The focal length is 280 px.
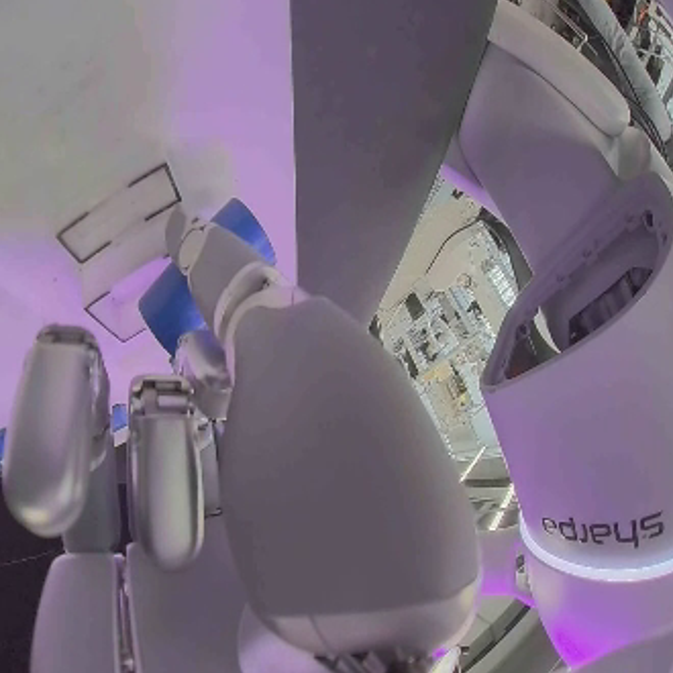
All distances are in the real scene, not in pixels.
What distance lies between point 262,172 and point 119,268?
3.28 inches

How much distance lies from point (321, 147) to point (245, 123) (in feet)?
0.17

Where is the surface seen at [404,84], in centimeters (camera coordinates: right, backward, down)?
(4.8, -14.3, -12.1)

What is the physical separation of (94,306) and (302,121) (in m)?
0.13

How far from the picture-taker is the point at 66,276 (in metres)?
0.09

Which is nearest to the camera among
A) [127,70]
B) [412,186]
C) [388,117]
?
[127,70]

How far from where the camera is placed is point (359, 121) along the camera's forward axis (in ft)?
0.48

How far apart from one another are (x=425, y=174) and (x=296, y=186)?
0.14 m

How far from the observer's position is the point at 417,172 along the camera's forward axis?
220mm

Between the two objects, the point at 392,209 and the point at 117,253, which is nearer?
the point at 117,253

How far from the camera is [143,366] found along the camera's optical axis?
0.18 meters

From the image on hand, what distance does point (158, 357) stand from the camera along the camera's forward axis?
0.613ft

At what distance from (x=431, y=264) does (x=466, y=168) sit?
2363 mm

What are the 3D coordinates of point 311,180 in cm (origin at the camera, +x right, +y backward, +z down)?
(-1.3, -15.9, -7.7)

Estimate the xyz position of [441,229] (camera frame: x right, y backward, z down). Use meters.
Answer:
(0.895, -2.197, -0.700)

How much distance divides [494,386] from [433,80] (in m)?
0.19

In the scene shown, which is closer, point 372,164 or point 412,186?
point 372,164

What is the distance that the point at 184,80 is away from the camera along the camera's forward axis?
0.08 metres

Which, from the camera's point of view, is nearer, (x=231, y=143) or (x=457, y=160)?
(x=231, y=143)

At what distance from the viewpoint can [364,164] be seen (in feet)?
0.58

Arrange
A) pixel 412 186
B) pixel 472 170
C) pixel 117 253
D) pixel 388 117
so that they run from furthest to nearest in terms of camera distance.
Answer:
pixel 472 170 → pixel 412 186 → pixel 388 117 → pixel 117 253

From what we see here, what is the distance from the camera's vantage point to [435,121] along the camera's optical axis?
0.605 feet

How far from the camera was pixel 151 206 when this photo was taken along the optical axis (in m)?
0.09
